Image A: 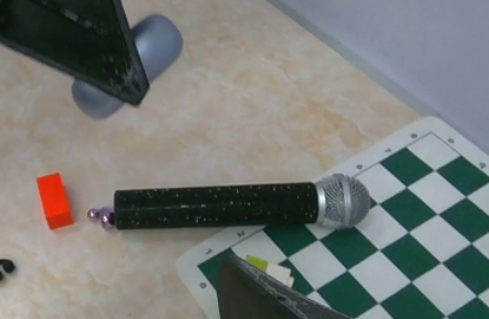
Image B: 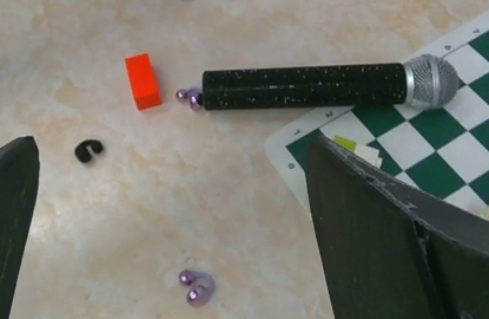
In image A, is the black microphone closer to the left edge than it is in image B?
Yes.
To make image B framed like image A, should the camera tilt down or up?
Up.
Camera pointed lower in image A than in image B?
No.
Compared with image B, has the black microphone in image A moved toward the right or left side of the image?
Left.
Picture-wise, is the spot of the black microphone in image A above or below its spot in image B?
Below.
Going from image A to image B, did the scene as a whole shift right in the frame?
Yes.
